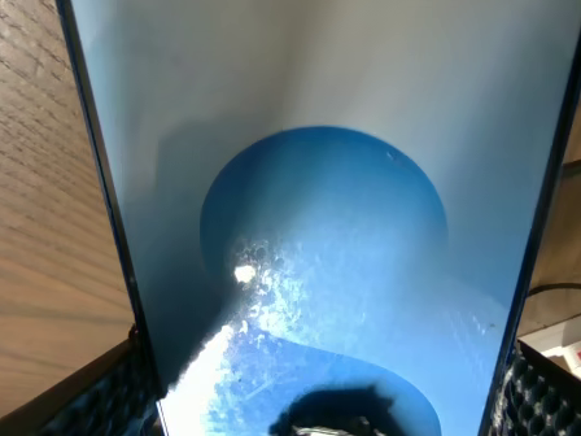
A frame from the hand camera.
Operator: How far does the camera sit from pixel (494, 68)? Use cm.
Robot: Roughly 5.9 centimetres.
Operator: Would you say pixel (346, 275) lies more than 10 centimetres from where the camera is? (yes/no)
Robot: No.
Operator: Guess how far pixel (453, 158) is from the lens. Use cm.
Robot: Roughly 6.5 centimetres.
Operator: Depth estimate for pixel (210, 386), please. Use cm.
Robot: Roughly 9.1 centimetres.
